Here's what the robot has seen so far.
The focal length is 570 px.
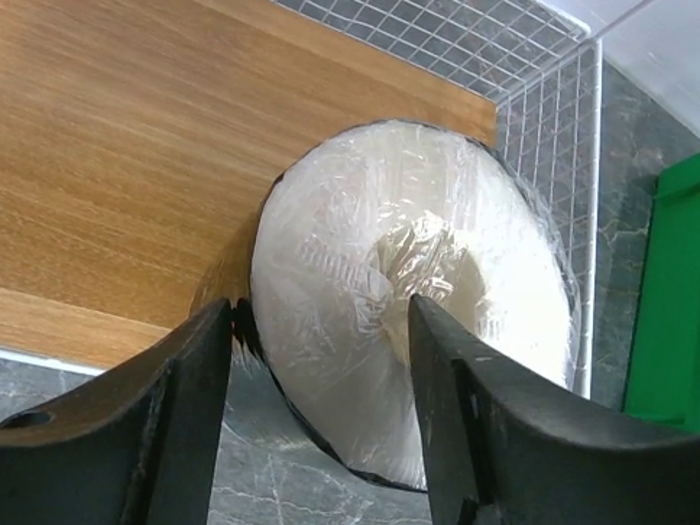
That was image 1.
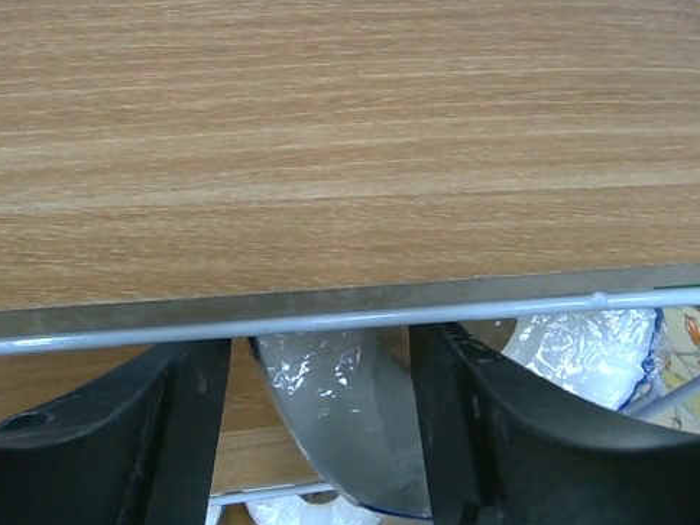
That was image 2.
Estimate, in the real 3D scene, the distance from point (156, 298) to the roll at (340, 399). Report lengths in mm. 66 millimeters
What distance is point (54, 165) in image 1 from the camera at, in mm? 216 millimeters
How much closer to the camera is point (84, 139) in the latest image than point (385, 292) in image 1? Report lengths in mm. 43 millimeters
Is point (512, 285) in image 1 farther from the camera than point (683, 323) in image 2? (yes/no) No
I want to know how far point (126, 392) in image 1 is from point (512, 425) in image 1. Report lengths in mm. 55 millimeters
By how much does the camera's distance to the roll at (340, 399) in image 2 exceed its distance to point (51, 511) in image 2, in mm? 87 millimeters
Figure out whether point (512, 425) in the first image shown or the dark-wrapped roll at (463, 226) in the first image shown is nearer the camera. Point (512, 425) in the first image shown
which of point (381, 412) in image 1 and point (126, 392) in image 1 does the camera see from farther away Point (381, 412) in image 1
